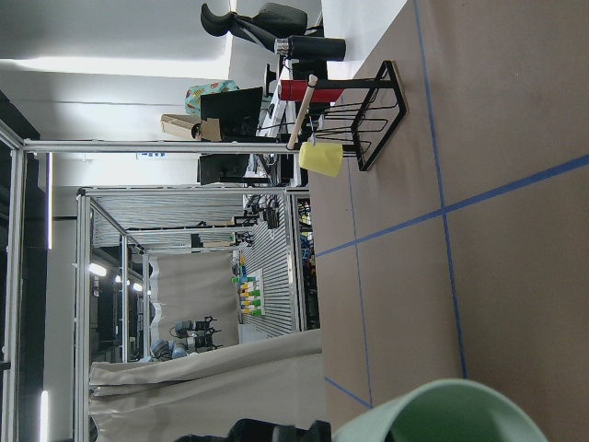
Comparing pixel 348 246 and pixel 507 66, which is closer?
pixel 507 66

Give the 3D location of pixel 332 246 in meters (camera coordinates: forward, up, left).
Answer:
(1.275, -0.081, -0.114)

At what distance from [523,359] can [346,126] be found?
0.738 meters

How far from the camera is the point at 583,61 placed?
1.423ft

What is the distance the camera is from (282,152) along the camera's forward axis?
147.9 cm

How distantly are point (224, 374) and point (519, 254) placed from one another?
5.210 ft

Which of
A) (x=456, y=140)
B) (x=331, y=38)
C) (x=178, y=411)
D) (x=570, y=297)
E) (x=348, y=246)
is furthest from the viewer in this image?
(x=178, y=411)

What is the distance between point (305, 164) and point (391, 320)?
0.383m

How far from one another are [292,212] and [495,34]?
1.584 m

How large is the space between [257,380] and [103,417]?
0.638 m

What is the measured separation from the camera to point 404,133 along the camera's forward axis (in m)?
0.813

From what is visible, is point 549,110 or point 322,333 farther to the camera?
point 322,333

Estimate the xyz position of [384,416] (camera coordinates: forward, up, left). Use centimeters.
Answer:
(21.5, -10.0, -4.5)

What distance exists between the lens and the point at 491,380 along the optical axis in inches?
23.38

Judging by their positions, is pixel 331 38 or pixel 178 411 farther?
pixel 178 411

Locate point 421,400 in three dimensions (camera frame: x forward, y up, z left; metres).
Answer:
(0.230, -0.098, -0.068)

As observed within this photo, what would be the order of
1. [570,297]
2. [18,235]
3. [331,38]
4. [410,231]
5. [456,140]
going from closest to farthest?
[570,297] < [456,140] < [410,231] < [18,235] < [331,38]

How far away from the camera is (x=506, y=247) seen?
0.555 meters

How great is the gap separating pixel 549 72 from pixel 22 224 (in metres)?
1.399

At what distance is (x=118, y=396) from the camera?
1772 millimetres

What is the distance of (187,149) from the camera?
1431mm

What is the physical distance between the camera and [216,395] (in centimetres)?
182.3

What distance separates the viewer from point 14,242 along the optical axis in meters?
1.255
